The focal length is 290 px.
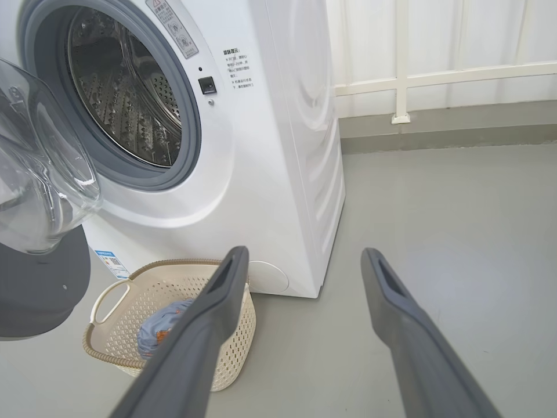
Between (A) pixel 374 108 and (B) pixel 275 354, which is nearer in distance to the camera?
(B) pixel 275 354

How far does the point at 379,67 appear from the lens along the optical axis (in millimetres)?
1020

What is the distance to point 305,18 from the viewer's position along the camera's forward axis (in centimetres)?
46.9

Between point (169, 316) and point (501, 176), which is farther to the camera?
point (501, 176)

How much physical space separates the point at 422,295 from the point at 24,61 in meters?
0.811

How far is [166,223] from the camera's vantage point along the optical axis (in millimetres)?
593

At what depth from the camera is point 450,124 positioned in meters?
0.995

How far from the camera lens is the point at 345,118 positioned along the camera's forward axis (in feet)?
3.920

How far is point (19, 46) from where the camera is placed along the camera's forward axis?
44.4 cm

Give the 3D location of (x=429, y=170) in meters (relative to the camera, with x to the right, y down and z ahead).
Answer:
(0.499, -0.128, 0.910)

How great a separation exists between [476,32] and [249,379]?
1165 millimetres

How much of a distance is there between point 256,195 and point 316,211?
0.151 m

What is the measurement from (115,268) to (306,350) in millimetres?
554

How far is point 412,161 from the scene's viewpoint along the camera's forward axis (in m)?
0.987

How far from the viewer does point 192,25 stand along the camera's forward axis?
0.348 m

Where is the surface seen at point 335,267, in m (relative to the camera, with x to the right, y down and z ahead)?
(0.134, 0.139, 0.666)

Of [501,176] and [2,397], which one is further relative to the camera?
[501,176]
